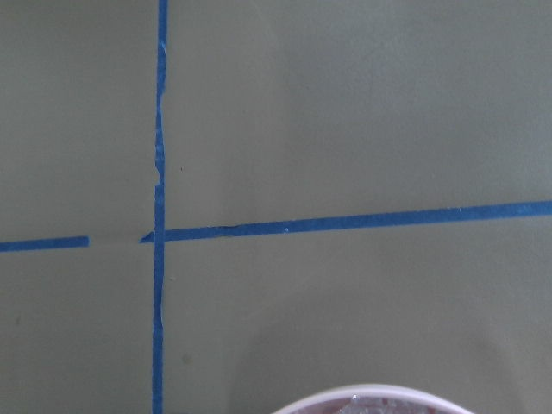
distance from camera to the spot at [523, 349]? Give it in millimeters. Approx. 267 millimeters
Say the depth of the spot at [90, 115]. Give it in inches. Approx. 15 inches
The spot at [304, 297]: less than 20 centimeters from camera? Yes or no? No
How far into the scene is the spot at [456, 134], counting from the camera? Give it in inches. Approx. 12 inches
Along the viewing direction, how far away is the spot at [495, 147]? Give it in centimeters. Approx. 29 centimeters
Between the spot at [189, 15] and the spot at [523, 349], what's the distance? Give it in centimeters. Approx. 39 centimeters
